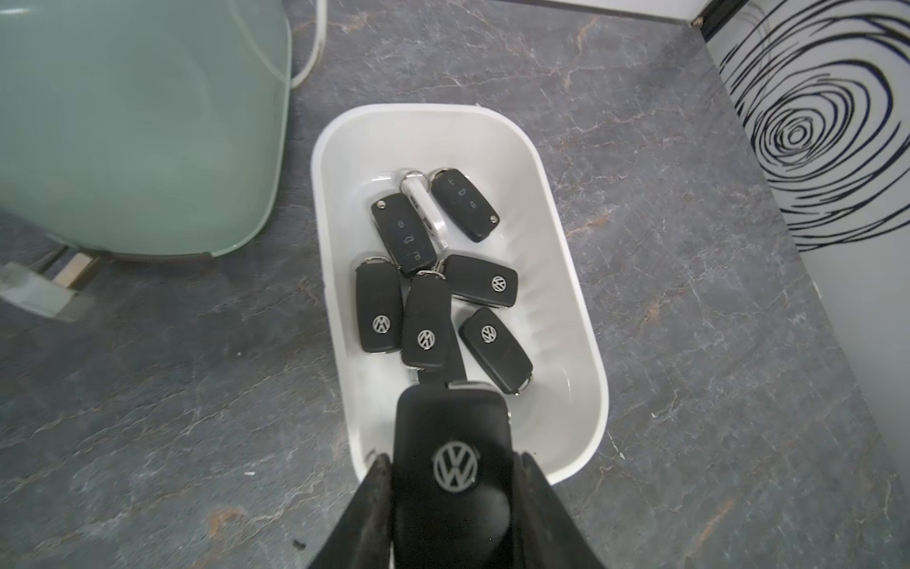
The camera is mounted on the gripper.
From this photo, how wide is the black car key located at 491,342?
3.5 centimetres

